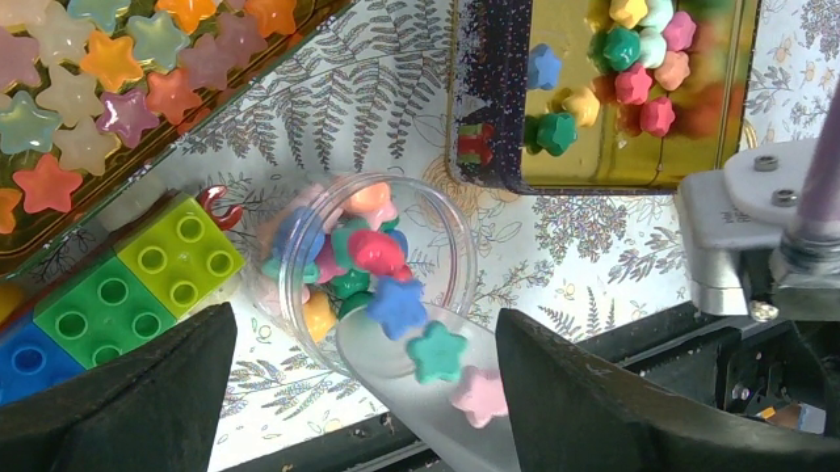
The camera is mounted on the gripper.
Operator: Is the jar left or right of the gripper, and by how much?
Robot: Left 0.5 inches.
Operator: The toy brick block near (176, 253): nearer than 1 inch to the end effector's fingertips?
(a) Yes
(b) No
Robot: b
Operator: Would you say the translucent scoop is less than 1.5 inches from the gripper's fingertips?
(a) No
(b) Yes
Robot: a
Operator: depth of the jar
(a) 4.8 inches
(b) 22.1 inches
(c) 8.0 inches
(d) 13.3 inches
Robot: c
